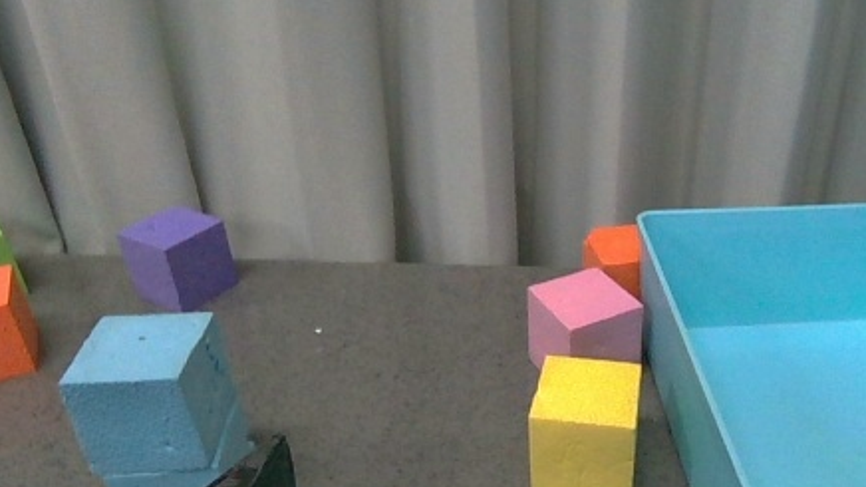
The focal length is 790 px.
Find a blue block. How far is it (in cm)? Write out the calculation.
Location: (149, 390)
Edge pixels: (65, 398), (235, 388)
Span in pixels = √((235 - 65)² + (398 - 388)²) = 170 px
Real span ≈ 8.3 cm
Distance = focal length × real span / span in pixels = 790 × 8.3 / 170 = 38.6 cm
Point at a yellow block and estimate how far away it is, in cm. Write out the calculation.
Location: (582, 420)
Edge pixels: (528, 427), (635, 435)
Span in pixels = √((635 - 528)² + (435 - 427)²) = 107 px
Real span ≈ 5.9 cm
Distance = focal length × real span / span in pixels = 790 × 5.9 / 107 = 43.6 cm
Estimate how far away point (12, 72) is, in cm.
66.1
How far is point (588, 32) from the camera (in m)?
0.642
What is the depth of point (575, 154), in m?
0.701
